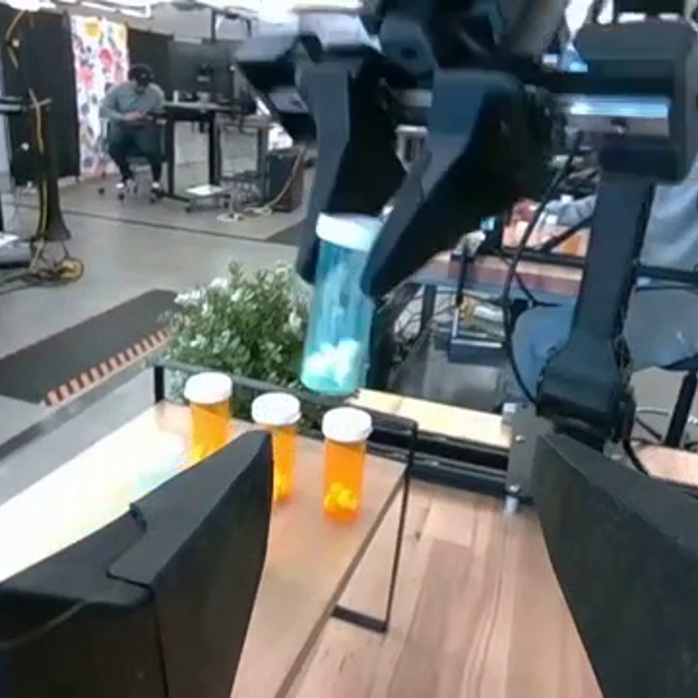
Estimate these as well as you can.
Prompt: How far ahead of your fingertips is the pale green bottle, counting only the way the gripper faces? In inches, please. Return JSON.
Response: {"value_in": 4.1}

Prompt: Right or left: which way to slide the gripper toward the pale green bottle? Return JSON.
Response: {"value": "left"}

